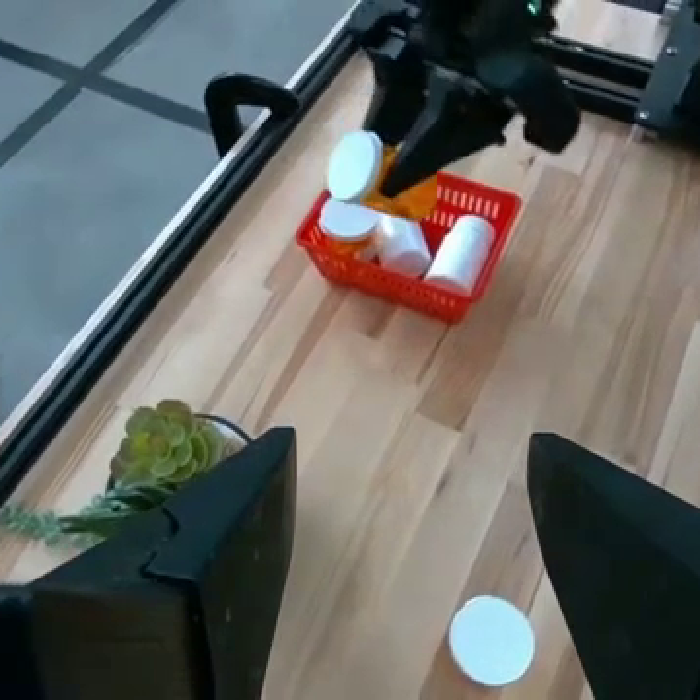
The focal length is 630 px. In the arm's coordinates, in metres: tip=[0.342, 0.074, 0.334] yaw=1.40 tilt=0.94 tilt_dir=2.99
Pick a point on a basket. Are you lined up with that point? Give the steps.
Basket: at (465, 197)
Going straight down, the gripper lands at: (400, 686)
Offset right in the picture ≈ 0.064 m
Offset up in the picture ≈ 0.351 m
Picture right, in the arm's axes = (cos(yaw), sin(yaw)) = (cos(1.40), sin(1.40)) = (0.170, 0.985)
Picture up, in the arm's axes = (-sin(yaw), cos(yaw)) = (-0.985, 0.170)
Move = offset right × picture right + offset up × picture up = 0.064 × (0.170, 0.985) + 0.351 × (-0.985, 0.170) = (-0.335, 0.123) m
Target = tip + move = (0.342, 0.074) + (-0.335, 0.123) = (0.007, 0.197) m
Distance to move = √((-0.335)² + 0.123²) = 0.357 m
Lined up (within 0.02 m)? 0.357 ≥ 0.02, so no
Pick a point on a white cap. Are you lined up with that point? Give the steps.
White cap: at (352, 172)
Going straight down, the gripper lands at: (400, 686)
Offset right in the picture ≈ -0.022 m
Offset up in the picture ≈ 0.269 m
Picture right, in the arm's axes = (cos(yaw), sin(yaw)) = (cos(1.40), sin(1.40)) = (0.170, 0.985)
Picture up, in the arm's axes = (-sin(yaw), cos(yaw)) = (-0.985, 0.170)
Move = offset right × picture right + offset up × picture up = -0.022 × (0.170, 0.985) + 0.269 × (-0.985, 0.170) = (-0.269, 0.024) m
Target = tip + move = (0.342, 0.074) + (-0.269, 0.024) = (0.073, 0.098) m
Distance to move = √((-0.269)² + 0.024²) = 0.270 m
Lined up (within 0.02 m)? 0.270 ≥ 0.02, so no
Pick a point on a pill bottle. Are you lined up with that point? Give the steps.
Pill bottle: at (349, 222)
Going straight down, the gripper lands at: (400, 686)
Offset right in the picture ≈ -0.029 m
Offset up in the picture ≈ 0.305 m
Picture right, in the arm's axes = (cos(yaw), sin(yaw)) = (cos(1.40), sin(1.40)) = (0.170, 0.985)
Picture up, in the arm's axes = (-sin(yaw), cos(yaw)) = (-0.985, 0.170)
Move = offset right × picture right + offset up × picture up = -0.029 × (0.170, 0.985) + 0.305 × (-0.985, 0.170) = (-0.305, 0.023) m
Target = tip + move = (0.342, 0.074) + (-0.305, 0.023) = (0.037, 0.097) m
Distance to move = √((-0.305)² + 0.023²) = 0.306 m
Lined up (within 0.02 m)? 0.306 ≥ 0.02, so no
